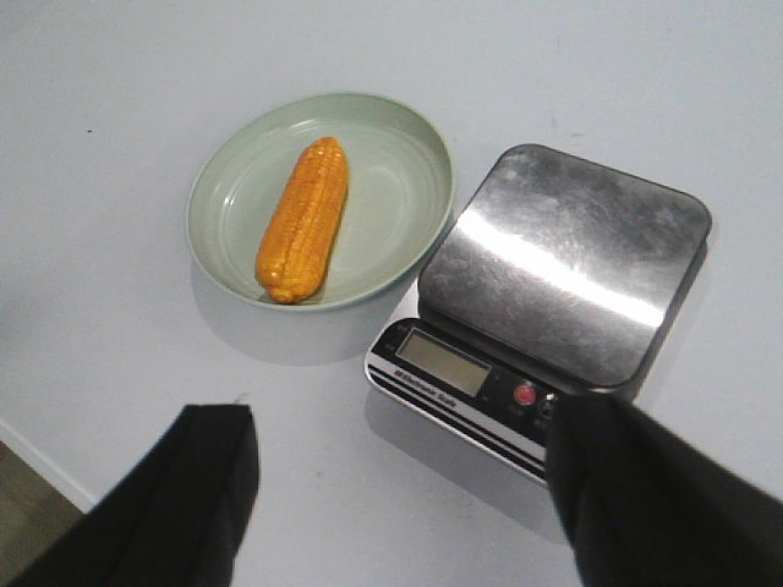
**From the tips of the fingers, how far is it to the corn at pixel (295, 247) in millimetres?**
roughly 284 mm

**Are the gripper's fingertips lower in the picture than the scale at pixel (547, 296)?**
Yes.

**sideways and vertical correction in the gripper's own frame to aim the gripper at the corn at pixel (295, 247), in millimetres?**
The gripper should go 65 mm left and 46 mm down.

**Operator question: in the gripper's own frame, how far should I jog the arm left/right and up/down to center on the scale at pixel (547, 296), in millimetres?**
Move 87 mm right and 60 mm down.

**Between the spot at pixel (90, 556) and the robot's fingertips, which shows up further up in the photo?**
The robot's fingertips are further up in the photo.

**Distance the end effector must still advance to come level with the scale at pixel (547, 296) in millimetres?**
About 225 mm.

